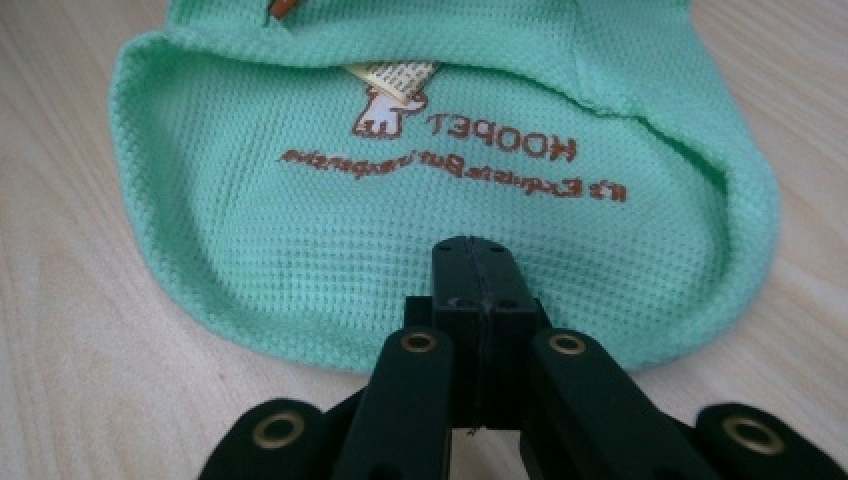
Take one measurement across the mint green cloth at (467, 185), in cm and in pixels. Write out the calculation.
Real size ≈ 16.9 cm
Opposite edges: (123, 185), (775, 185)
Apparent size = 775 − 123 = 652 px
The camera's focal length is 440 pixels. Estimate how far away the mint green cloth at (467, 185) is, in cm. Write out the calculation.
Depth = focal length × real size / apparent size = 440 × 16.9 / 652 = 11.4 cm
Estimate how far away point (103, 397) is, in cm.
10.9
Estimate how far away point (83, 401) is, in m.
0.109
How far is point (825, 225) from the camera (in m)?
0.118
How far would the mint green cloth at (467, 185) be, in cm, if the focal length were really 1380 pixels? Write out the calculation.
Depth = focal length × real size / apparent size = 1380 × 16.9 / 652 = 35.8 cm
